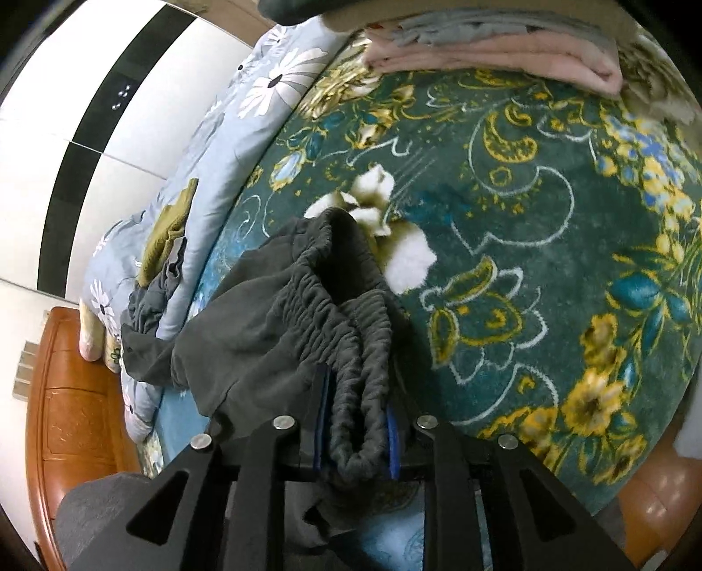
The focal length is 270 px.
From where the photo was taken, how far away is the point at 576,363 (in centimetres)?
11.0

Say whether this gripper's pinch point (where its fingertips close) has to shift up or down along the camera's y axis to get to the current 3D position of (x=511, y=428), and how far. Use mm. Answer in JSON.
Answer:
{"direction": "down", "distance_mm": 37}

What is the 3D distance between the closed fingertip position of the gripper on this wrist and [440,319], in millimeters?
73

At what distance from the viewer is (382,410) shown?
0.283 feet

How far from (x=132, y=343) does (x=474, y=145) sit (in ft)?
2.359

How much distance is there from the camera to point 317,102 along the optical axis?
1.118 ft

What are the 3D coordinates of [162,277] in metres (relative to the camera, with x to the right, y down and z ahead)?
(-0.388, -0.052, 0.461)

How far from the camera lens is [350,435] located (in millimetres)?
82

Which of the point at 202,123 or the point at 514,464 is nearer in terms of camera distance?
the point at 514,464

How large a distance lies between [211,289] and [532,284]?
44.7cm

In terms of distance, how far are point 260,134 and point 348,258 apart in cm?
36.0

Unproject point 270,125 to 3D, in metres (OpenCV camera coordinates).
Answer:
(-0.139, -0.305, 0.380)

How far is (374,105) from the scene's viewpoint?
0.834 feet

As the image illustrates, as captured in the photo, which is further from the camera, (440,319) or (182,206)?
(182,206)

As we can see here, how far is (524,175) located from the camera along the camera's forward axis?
5.60 inches

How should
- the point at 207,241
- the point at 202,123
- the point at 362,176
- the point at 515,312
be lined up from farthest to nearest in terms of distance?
the point at 202,123, the point at 207,241, the point at 362,176, the point at 515,312

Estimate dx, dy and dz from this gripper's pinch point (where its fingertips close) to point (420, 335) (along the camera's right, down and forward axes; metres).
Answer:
(0.045, -0.015, 0.045)

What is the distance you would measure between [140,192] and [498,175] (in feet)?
6.009

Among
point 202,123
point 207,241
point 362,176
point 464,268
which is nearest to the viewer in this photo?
point 464,268

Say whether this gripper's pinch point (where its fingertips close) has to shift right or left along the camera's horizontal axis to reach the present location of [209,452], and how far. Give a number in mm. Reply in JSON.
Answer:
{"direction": "left", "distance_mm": 40}

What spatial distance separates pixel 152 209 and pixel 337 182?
4.295 feet

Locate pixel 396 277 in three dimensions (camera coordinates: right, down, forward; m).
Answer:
(0.034, -0.018, 0.194)

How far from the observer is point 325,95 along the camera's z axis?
1.088 ft

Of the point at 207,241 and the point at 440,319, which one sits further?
the point at 207,241

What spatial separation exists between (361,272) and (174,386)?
55.2 cm

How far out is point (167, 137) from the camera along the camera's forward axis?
3.607ft

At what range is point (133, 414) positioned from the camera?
21.59 inches
